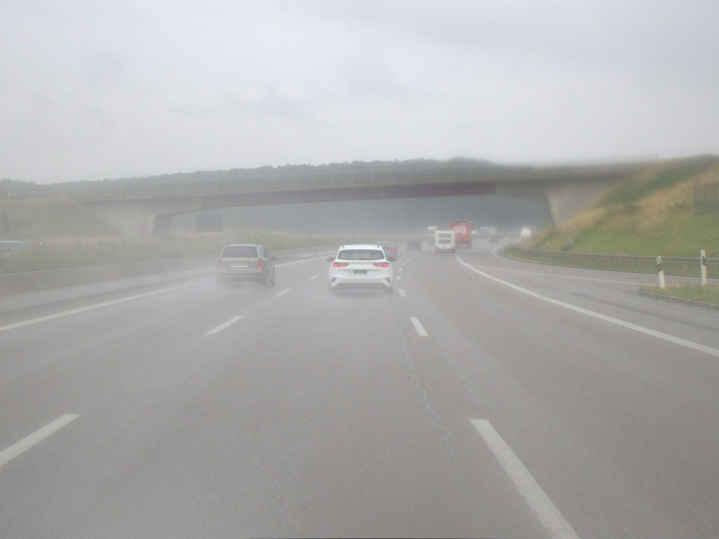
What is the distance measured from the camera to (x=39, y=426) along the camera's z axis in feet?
41.6

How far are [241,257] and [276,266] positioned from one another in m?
1.12

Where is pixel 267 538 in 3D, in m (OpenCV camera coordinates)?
(-0.47, 1.37, 7.91)

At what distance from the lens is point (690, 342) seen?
77.5ft

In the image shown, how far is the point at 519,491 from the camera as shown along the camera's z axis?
934cm

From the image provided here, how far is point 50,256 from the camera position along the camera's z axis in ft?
123

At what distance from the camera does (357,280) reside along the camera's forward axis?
1611 inches

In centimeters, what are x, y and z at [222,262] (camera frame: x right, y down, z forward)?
(-425, -21, 4759)

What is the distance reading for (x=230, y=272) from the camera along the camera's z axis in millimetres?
47719

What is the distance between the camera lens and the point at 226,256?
4758 centimetres

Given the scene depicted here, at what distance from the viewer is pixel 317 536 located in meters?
7.93

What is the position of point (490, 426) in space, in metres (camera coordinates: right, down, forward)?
(1.10, 1.30, 12.88)

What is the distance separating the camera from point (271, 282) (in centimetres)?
4778
